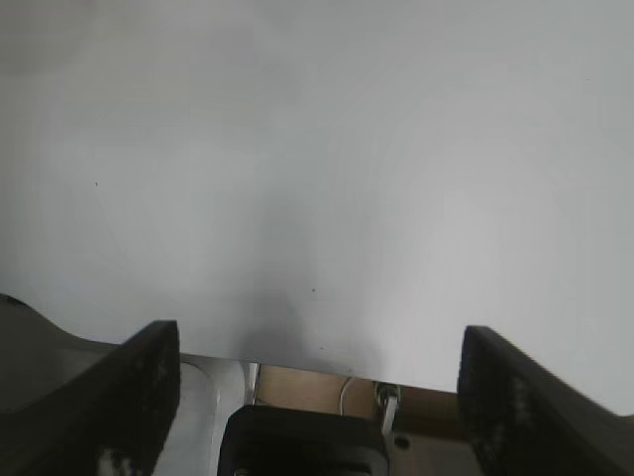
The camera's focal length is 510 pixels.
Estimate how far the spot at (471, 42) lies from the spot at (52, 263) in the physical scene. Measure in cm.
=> 26.3cm
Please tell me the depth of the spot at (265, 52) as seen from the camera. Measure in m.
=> 0.284m
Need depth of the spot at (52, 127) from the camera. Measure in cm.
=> 28.3cm
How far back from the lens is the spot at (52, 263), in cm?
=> 29.1cm
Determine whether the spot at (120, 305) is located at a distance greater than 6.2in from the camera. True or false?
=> true
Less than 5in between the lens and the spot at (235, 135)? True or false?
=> false
